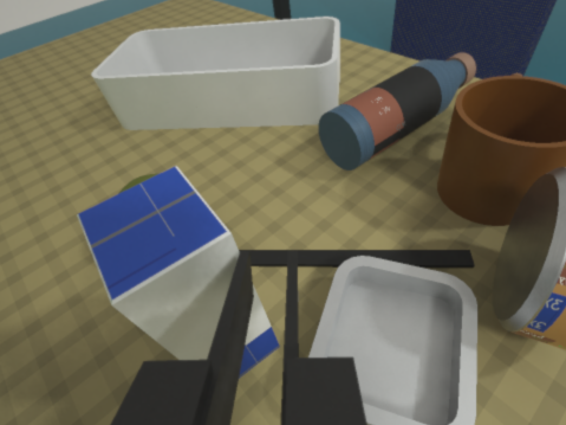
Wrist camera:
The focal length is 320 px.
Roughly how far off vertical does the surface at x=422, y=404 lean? 90°
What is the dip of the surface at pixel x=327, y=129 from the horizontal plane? 90°
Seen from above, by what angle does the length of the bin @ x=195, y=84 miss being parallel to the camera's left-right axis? 8°
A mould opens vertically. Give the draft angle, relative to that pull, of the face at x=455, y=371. 3°
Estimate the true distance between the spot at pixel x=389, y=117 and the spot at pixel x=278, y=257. 5 inches
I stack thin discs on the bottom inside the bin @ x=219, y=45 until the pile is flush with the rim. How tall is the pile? 2 inches
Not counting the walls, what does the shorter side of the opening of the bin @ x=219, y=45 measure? 4 inches
